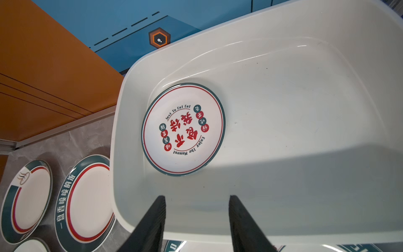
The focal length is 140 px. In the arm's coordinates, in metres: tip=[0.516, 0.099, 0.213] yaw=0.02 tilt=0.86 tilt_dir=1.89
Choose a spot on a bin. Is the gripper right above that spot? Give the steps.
Bin: pixel (305, 113)
Where the gripper would land: (228, 185)
Offset right in the image: about 0.150 m
Offset up in the image: about 0.117 m
Image right, in the arm's axes = (cos(yaw), sin(yaw)) = (cos(0.02), sin(0.02)) = (1.000, 0.020)
Image up, in the arm's axes = (-sin(yaw), cos(yaw)) = (-0.020, 1.000)
Move = offset right * image right + offset up * image up = 0.150 * (1.000, 0.020) + 0.117 * (-0.020, 1.000) = (0.148, 0.120) m
New position = tip + move = (0.516, 0.099) + (0.148, 0.120) = (0.664, 0.219) m
Distance to move = sqrt(0.148^2 + 0.120^2) = 0.191 m
Lined up (within 0.02 m)? 0.191 >= 0.02, so no
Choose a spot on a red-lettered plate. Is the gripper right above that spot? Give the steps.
Red-lettered plate: pixel (183, 128)
Where the gripper would land: (228, 185)
Offset right in the image: about -0.090 m
Offset up in the image: about 0.111 m
Image right, in the arm's axes = (cos(yaw), sin(yaw)) = (cos(0.02), sin(0.02)) = (1.000, 0.020)
Image up, in the arm's axes = (-sin(yaw), cos(yaw)) = (-0.020, 1.000)
Move = offset right * image right + offset up * image up = -0.090 * (1.000, 0.020) + 0.111 * (-0.020, 1.000) = (-0.092, 0.109) m
New position = tip + move = (0.516, 0.099) + (-0.092, 0.109) = (0.424, 0.208) m
Distance to move = sqrt((-0.092)^2 + 0.109^2) = 0.143 m
Lined up (within 0.02 m)? 0.143 >= 0.02, so no
